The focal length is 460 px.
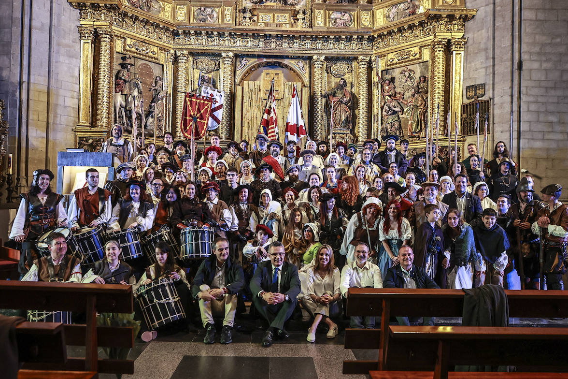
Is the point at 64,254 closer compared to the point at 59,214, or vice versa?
the point at 64,254

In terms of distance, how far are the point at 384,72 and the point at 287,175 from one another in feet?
23.3

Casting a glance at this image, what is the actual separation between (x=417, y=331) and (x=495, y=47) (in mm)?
12061

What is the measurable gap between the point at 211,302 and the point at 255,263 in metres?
0.84

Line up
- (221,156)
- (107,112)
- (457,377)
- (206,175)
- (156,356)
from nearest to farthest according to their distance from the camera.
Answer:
(457,377), (156,356), (206,175), (221,156), (107,112)

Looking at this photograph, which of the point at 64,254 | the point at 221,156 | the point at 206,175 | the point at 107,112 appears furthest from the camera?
the point at 107,112

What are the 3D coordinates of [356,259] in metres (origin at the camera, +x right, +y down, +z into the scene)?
(0.90, 0.86, 5.64)

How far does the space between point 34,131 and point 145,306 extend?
8.85 meters

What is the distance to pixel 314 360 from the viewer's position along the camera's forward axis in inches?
174

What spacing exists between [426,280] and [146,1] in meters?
12.5

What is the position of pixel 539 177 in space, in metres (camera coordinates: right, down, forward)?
(6.58, -0.32, 11.75)

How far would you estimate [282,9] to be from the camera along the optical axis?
1497 cm

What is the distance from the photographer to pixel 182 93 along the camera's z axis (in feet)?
48.2

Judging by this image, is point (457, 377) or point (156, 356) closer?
point (457, 377)

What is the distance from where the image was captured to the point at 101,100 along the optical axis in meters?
13.0

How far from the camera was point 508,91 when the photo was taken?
12.1m

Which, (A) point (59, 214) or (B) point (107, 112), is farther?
(B) point (107, 112)

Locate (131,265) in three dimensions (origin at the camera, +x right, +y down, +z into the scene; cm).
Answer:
(-203, 101, 612)

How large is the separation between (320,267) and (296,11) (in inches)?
456

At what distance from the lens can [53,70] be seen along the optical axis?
12.4m

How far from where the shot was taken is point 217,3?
14.8m

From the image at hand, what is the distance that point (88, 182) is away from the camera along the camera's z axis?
6.51m

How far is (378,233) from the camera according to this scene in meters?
6.20
